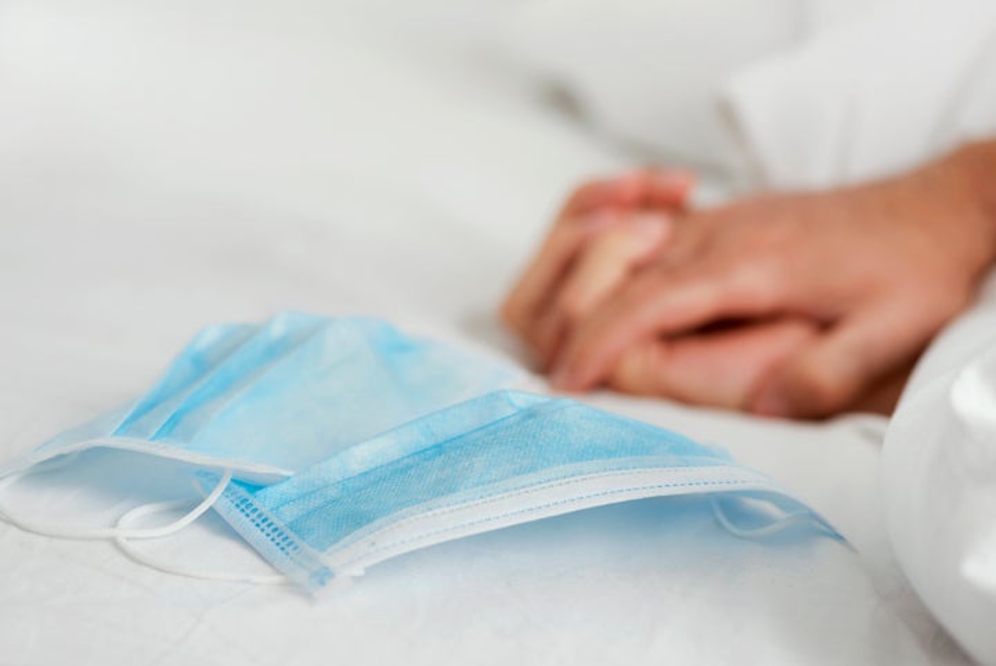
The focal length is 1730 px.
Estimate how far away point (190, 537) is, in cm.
43.9
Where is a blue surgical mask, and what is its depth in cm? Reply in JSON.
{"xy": [484, 486], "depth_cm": 43.8}
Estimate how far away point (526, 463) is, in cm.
44.4
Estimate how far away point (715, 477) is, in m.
0.450
